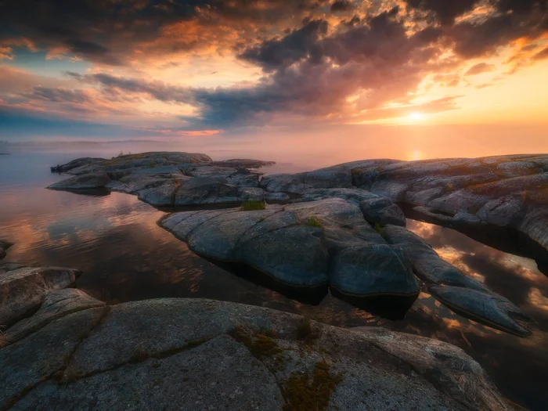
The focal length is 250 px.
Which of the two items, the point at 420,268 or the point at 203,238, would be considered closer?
the point at 420,268

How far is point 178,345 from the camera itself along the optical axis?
670 cm

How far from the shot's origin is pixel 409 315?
1184 centimetres

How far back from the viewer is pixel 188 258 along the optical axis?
55.8 feet

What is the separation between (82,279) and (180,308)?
32.6 feet

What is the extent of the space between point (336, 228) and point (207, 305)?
1130cm

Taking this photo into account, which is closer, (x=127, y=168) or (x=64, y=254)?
(x=64, y=254)

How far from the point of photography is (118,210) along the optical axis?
29.8 m

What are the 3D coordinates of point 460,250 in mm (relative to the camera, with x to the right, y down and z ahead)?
(15090, 3670, 20047)

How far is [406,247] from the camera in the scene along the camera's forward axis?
1727 centimetres

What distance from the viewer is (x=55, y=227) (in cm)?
2344

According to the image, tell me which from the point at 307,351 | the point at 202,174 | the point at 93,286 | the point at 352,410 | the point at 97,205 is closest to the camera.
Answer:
the point at 352,410

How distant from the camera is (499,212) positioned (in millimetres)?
26594

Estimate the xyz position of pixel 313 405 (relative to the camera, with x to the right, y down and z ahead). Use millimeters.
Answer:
(825, 4165, 5176)

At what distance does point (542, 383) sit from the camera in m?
8.36

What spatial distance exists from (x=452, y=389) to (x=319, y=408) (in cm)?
355

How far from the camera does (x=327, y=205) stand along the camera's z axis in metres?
21.8

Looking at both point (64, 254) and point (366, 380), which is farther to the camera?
point (64, 254)

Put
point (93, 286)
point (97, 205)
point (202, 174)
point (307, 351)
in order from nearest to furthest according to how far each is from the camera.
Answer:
point (307, 351)
point (93, 286)
point (97, 205)
point (202, 174)

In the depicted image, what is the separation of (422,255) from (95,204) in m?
36.9

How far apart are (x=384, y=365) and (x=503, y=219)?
2896 centimetres

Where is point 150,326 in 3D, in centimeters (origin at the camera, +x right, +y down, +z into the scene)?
(-369, 363, 743)

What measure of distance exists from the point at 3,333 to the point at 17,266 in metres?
9.44
